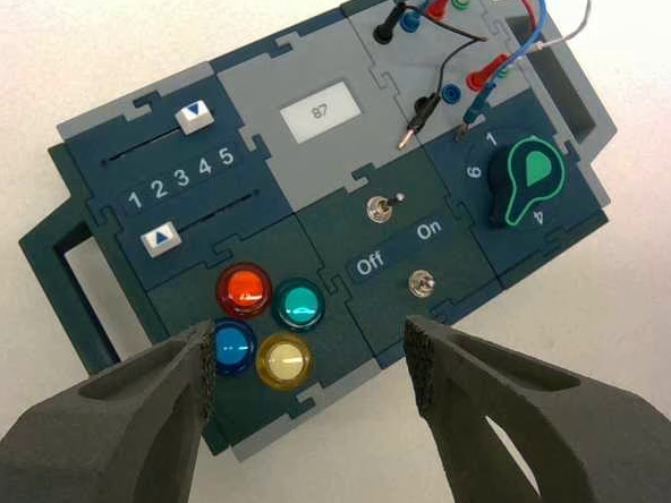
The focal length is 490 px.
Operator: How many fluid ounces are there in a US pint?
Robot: There are 16 US fluid ounces in a US pint.
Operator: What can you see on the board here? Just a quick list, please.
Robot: Sliders, coloured round buttons, toggle switches, a rotary knob, a small display, plugs and wires
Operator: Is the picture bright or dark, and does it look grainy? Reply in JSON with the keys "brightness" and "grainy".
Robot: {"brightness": "bright", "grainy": true}
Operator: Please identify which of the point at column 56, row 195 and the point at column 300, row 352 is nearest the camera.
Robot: point at column 300, row 352
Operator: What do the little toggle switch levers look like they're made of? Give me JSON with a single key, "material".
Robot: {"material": "metal"}
